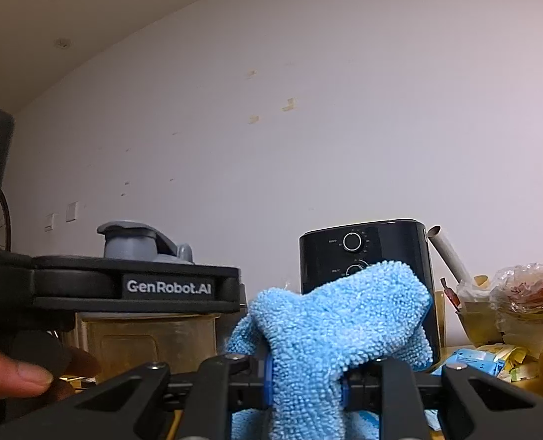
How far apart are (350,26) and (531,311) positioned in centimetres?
123.5

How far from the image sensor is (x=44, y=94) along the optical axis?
2150mm

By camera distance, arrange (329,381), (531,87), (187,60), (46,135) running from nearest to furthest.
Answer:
(329,381), (531,87), (187,60), (46,135)

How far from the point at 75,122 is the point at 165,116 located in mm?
740

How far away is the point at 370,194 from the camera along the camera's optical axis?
1126 millimetres

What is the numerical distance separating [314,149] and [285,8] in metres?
0.722

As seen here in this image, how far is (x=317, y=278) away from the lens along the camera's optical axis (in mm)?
685

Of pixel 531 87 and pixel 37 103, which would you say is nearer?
pixel 531 87

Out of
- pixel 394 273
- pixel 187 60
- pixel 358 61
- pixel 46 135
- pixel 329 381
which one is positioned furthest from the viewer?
pixel 46 135

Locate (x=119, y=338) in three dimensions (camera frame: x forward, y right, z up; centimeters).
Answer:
(20.1, -9.3, -7.0)

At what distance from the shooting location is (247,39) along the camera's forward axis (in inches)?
57.40

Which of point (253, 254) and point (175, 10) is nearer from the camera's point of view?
point (253, 254)

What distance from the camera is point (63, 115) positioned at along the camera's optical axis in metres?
1.949

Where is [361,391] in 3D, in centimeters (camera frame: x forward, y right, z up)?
(8.7, 2.3, -4.5)

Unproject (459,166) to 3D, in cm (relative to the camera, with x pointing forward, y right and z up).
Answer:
(102.4, 57.6, 17.7)

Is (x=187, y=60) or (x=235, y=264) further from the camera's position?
(x=187, y=60)

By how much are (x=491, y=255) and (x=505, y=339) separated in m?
0.502

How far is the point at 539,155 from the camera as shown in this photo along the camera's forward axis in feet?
3.018

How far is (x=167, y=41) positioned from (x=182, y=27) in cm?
10.3

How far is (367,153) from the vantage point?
3.782ft

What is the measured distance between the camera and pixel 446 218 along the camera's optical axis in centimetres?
101.6

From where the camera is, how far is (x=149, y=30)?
1.768m

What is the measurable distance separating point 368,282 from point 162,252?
148 mm
